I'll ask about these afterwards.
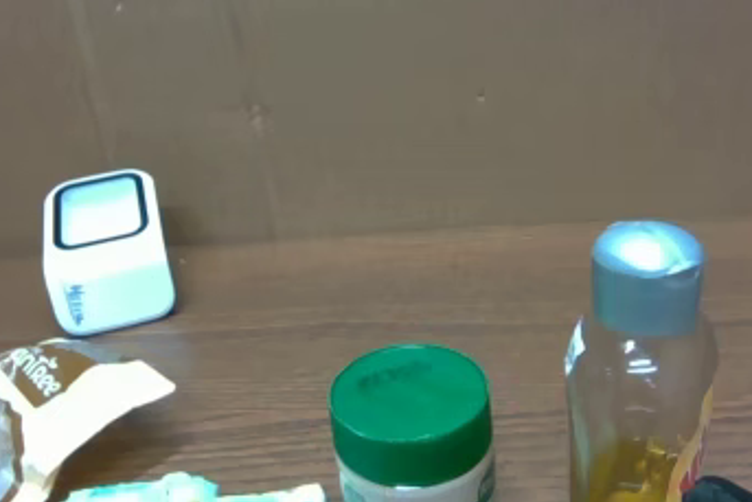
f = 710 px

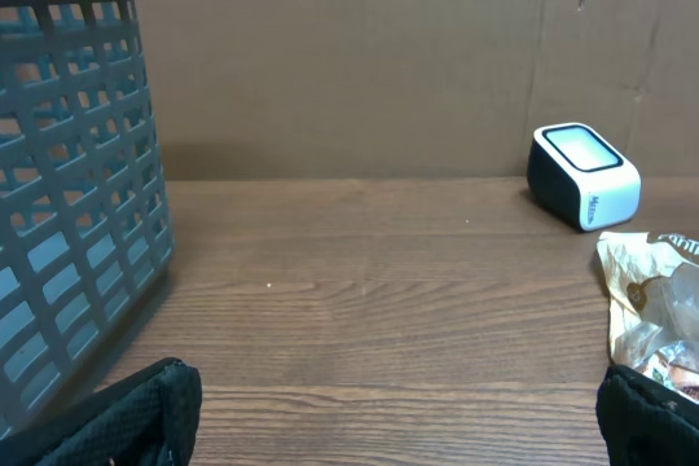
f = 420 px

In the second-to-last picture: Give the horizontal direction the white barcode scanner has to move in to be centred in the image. right
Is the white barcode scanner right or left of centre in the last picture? right
